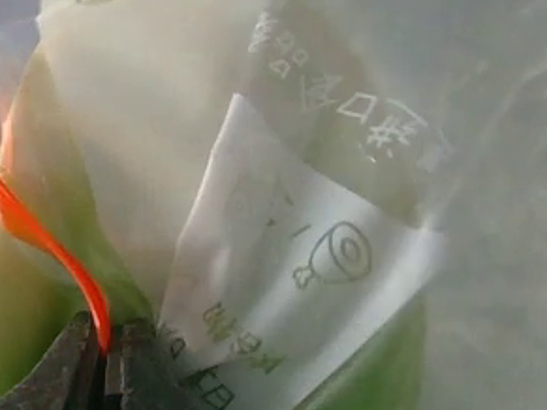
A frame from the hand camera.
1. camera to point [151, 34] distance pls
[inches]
5.8in
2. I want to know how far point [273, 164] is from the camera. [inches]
5.5in
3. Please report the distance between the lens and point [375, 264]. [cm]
13.2cm
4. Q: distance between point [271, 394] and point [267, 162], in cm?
3.8cm
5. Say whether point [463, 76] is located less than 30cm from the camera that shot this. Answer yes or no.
no
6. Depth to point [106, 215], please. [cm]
13.6cm
